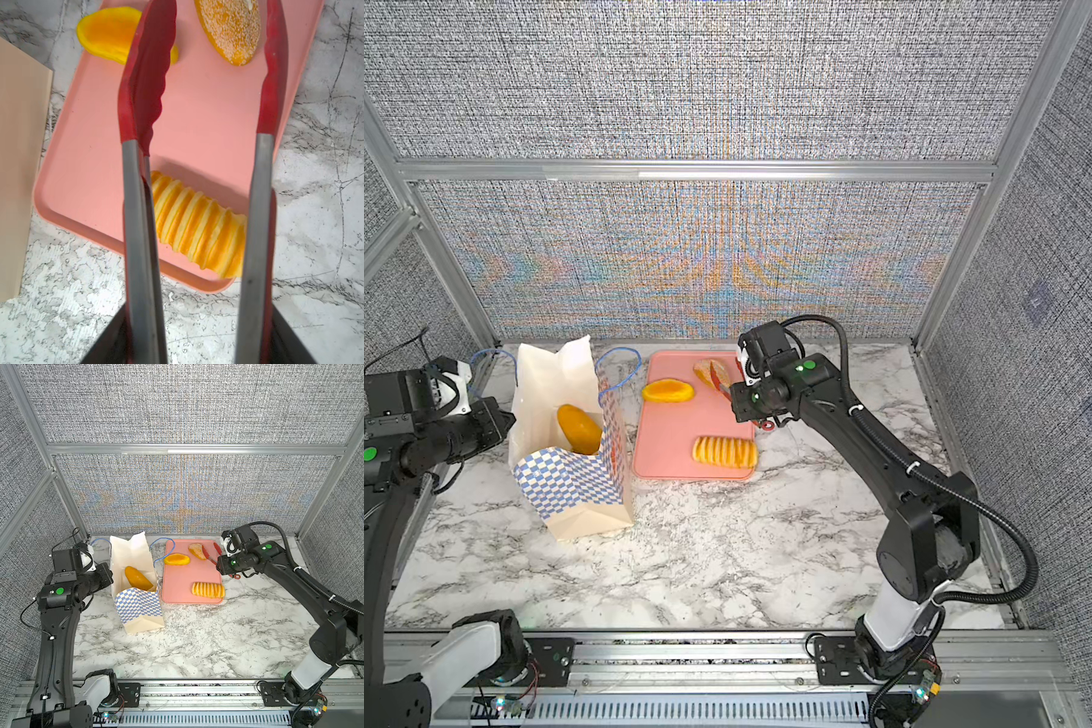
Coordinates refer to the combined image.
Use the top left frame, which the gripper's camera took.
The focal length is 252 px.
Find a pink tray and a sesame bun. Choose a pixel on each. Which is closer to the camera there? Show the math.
Pink tray: at (200, 119), depth ≈ 30.5 cm
Sesame bun: at (227, 21), depth ≈ 26.3 cm
Depths: 26.3 < 30.5
Closer: sesame bun
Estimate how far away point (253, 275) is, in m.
0.080
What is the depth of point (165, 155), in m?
0.307
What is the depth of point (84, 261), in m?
0.312
